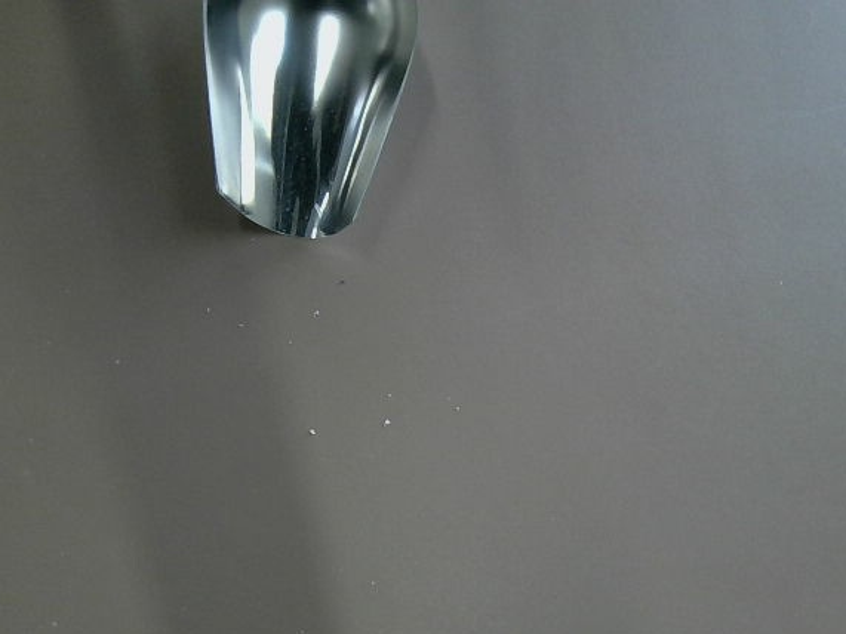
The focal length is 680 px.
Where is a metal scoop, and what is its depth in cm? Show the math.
Pixel: (307, 74)
Edges: (211, 119), (391, 119)
Apparent size = 391 - 211 = 180 px
Physical size ≈ 8.4 cm
Distance from the camera = focal length · physical size / apparent size = 680 · 8.4 / 180 = 31.7 cm
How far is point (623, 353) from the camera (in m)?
0.361
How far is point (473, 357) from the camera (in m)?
0.359
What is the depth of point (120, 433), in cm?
35.6
